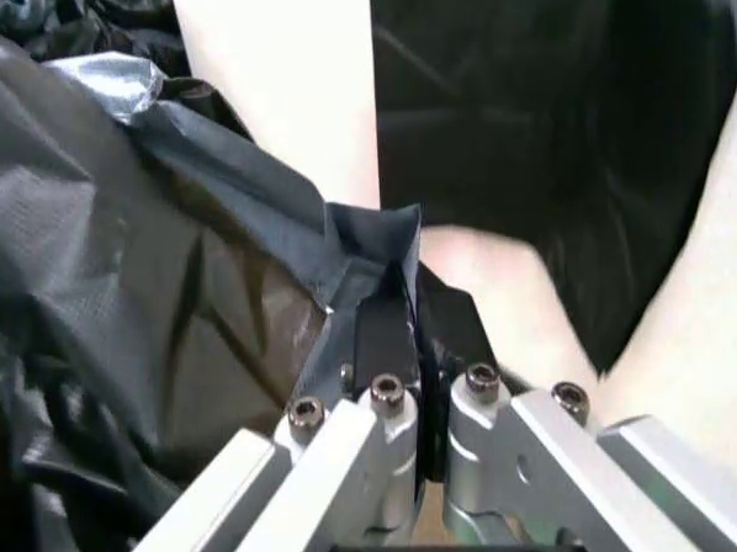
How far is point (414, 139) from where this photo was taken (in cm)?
40.8

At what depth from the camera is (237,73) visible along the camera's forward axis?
63.0cm

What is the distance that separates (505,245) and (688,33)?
257 mm

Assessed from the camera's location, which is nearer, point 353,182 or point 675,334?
point 675,334

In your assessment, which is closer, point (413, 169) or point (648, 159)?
point (648, 159)

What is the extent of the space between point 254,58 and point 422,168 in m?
0.318

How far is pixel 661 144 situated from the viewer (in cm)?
25.1

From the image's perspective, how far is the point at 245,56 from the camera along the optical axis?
596mm

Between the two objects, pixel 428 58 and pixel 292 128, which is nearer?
pixel 428 58

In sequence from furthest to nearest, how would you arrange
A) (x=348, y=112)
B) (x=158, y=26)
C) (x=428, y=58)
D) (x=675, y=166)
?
(x=158, y=26)
(x=348, y=112)
(x=428, y=58)
(x=675, y=166)

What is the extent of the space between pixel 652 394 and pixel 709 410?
0.047 metres

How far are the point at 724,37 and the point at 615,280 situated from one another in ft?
0.467

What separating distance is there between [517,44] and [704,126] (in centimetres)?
15.2

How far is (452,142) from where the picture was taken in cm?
40.5

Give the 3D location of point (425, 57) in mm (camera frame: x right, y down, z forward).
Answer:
(51, -148, 360)

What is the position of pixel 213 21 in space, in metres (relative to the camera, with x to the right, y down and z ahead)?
(-0.240, -0.295, 0.607)

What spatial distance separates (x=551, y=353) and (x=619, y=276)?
20.6 cm

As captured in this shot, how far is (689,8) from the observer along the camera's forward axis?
0.217m

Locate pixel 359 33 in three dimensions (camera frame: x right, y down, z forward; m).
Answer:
(-0.011, -0.206, 0.450)

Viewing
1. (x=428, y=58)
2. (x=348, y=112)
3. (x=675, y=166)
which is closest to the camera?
(x=675, y=166)

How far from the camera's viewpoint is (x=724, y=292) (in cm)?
33.9

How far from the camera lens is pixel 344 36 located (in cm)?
46.5

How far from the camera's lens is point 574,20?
0.302m
